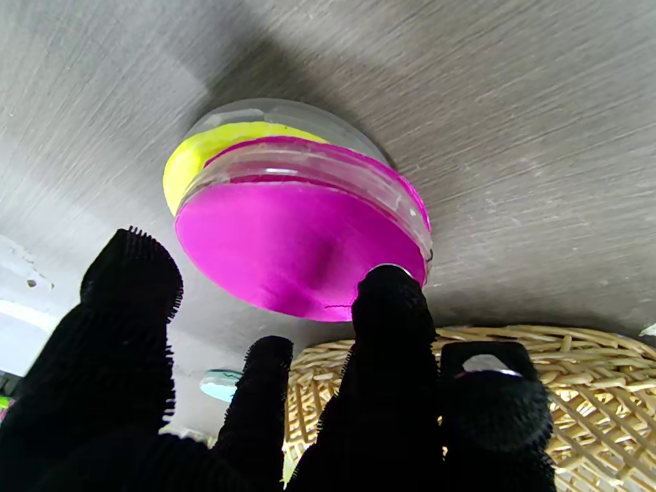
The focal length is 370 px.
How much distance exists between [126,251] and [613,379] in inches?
7.91

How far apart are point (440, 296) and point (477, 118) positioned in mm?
113

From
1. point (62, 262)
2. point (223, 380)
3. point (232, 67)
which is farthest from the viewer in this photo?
point (223, 380)

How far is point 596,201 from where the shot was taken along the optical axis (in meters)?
0.131

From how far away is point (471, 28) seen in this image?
9.5cm

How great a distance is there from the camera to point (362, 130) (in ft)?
0.411

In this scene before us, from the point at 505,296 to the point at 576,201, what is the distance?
71 millimetres

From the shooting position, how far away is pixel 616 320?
0.625ft

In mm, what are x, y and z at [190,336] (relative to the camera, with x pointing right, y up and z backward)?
(-128, -85, -343)

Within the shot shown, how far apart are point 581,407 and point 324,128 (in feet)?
0.548

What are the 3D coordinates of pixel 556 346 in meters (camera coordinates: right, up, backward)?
(0.118, -0.052, -0.193)

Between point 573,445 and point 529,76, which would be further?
point 573,445

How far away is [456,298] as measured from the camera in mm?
201

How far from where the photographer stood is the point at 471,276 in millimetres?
183

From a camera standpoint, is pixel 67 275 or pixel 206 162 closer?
pixel 206 162

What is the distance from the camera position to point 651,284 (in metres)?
0.162

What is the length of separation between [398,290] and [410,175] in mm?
60

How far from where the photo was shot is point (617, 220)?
0.448ft

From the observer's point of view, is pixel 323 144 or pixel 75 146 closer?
pixel 323 144

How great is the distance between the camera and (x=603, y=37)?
0.091m

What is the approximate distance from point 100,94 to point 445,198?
0.131 m

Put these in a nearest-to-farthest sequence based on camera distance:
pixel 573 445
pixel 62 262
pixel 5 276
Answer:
pixel 573 445 < pixel 62 262 < pixel 5 276

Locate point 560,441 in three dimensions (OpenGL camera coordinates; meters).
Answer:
(0.096, -0.081, -0.152)
